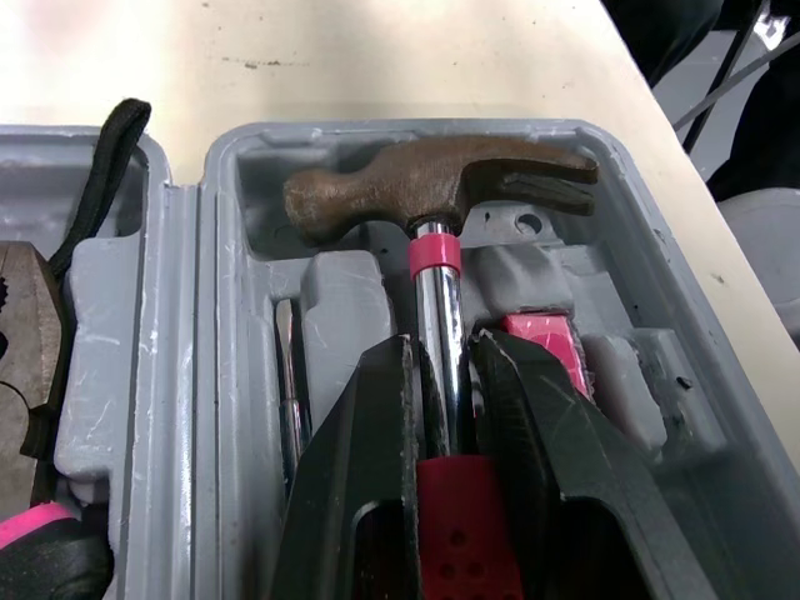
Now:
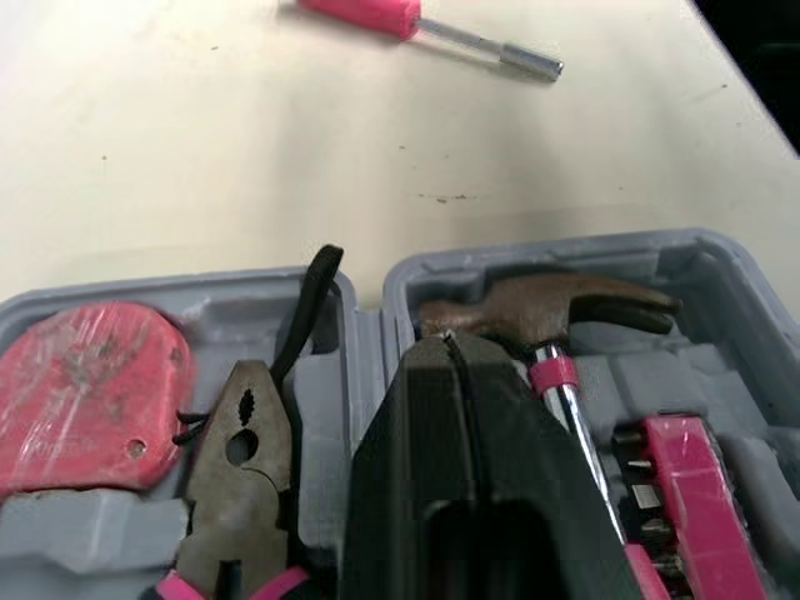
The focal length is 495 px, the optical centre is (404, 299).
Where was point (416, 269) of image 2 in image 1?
[251, 139]
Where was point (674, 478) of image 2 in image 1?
hidden
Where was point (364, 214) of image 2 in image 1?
[200, 84]
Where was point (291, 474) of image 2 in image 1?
[54, 386]
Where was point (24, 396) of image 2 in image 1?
out of view
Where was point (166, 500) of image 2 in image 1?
out of view
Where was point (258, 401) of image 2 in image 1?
[13, 293]
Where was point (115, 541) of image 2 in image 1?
out of view
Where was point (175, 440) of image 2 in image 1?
out of view
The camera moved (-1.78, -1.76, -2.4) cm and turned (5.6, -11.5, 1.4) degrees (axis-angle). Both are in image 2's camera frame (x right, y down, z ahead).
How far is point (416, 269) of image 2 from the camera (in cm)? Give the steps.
Same point in image 1: (251, 139)
Lens distortion: small
Corrected for the turn = (251, 139) rotated by (-5.6, 11.5, -1.4) degrees = (354, 199)
Shift in y = 199 - 269 = -70 px
Pixels from centre = 199 - 299 = -100 px
Depth = (focal length * move down - pixels from centre * move ahead) / shift = (495 * (-1.76) - (-100) * (-2.4)) / (-70) = (-871.2 - 240) / (-70) = -1111.2 / (-70) = 15.9 cm
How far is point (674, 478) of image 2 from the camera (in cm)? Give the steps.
Same point in image 1: hidden, so can't triangulate
Depth: about 11.8 cm
